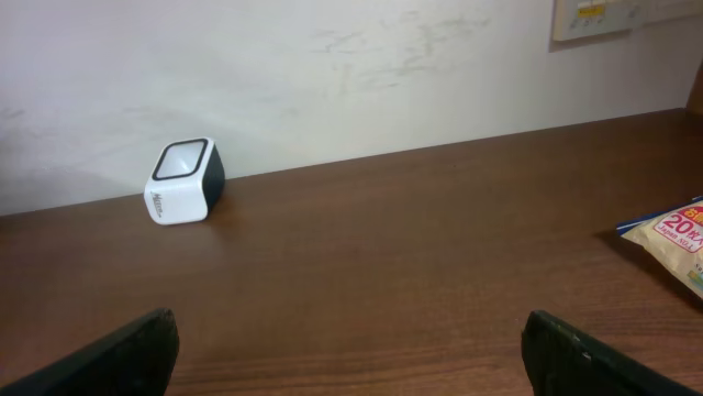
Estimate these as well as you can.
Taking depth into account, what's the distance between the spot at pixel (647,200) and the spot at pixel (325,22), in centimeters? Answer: Around 47.6 cm, point to point.
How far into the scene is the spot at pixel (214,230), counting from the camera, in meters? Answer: It's 0.494 m away.
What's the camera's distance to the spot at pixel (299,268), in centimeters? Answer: Its depth is about 39.2 cm.
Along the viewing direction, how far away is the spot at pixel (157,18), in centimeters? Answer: Maybe 52.5 cm.
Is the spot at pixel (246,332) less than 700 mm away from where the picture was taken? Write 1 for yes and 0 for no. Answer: 1
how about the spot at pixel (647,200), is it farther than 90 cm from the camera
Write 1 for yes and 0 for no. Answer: 0
